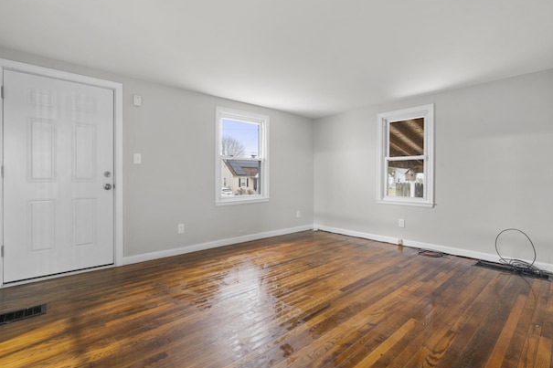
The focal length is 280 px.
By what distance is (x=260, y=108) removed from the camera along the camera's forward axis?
4857 millimetres

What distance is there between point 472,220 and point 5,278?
536cm

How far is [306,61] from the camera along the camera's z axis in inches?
118

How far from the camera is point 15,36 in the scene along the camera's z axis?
2462 millimetres

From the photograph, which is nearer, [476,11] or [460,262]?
[476,11]

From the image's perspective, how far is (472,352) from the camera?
1728 mm

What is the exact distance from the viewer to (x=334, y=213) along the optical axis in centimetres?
543

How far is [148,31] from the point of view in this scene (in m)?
2.38

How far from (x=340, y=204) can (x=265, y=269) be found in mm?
2538

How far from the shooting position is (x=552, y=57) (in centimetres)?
284

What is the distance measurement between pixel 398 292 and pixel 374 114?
3.12 meters

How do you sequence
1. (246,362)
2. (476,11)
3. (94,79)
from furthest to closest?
(94,79)
(476,11)
(246,362)

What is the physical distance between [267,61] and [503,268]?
361 cm

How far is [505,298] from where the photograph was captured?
2.50m

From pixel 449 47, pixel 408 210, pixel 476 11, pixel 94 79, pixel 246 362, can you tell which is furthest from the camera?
pixel 408 210

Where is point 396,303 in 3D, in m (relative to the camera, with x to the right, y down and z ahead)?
(1.01, 1.01, 2.38)

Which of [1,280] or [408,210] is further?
[408,210]

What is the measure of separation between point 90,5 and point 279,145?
3496mm

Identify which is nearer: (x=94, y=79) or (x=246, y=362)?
(x=246, y=362)

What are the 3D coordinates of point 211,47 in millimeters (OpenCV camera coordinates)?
(-625, -1314, 2687)

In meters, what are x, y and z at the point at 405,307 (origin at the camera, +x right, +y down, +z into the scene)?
(1.06, 1.01, 2.32)

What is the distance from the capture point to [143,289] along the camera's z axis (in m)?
2.70

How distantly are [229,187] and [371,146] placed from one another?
8.21 feet
